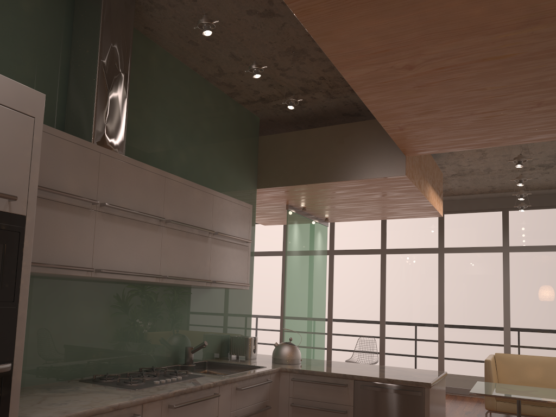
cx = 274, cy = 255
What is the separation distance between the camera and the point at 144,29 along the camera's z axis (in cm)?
354

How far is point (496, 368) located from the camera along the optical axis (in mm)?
6615

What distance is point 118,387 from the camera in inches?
110

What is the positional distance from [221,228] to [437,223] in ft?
18.8

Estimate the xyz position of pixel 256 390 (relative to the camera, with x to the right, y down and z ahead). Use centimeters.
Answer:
(-14, 102, 361)

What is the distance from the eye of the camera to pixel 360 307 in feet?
29.4

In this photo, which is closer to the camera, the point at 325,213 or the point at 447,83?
the point at 447,83

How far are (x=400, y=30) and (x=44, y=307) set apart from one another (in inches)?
97.9

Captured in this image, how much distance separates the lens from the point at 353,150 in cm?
462

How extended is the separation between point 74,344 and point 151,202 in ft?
3.33

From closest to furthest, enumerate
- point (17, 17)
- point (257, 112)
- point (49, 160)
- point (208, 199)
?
point (49, 160)
point (17, 17)
point (208, 199)
point (257, 112)

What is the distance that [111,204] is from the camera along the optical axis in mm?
2731

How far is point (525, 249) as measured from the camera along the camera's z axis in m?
7.77

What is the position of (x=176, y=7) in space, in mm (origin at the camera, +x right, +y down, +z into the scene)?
(-668, -1683, 3263)

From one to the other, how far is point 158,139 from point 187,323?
1.51 meters

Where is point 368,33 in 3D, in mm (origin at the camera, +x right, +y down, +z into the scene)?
(476, -1118, 2423)

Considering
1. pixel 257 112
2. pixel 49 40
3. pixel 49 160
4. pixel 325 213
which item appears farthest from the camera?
pixel 325 213

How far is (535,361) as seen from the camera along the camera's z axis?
647 centimetres

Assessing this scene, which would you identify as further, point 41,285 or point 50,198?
point 41,285

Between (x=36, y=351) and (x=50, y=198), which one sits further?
(x=36, y=351)

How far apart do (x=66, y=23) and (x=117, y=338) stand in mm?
2064

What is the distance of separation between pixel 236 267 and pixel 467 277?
5499 mm

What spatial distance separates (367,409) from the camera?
3.58 meters
